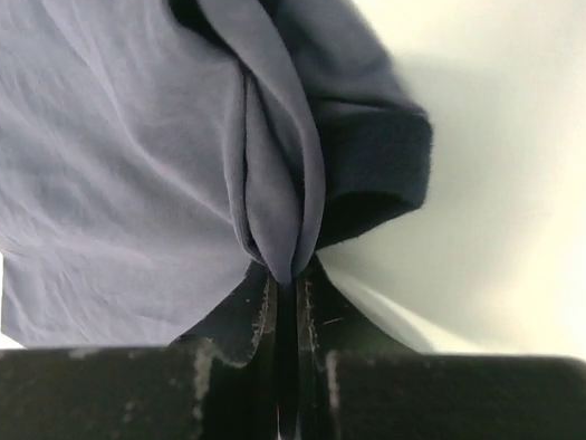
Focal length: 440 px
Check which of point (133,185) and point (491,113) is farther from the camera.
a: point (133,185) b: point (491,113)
a
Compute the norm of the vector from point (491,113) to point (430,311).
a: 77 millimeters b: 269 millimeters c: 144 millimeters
a
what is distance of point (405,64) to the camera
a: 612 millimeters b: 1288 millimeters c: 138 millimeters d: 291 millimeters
c
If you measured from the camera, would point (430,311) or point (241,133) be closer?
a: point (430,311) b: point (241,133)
b
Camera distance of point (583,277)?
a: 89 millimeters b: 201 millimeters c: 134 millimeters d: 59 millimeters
c
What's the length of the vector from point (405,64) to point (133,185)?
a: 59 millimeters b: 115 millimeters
b
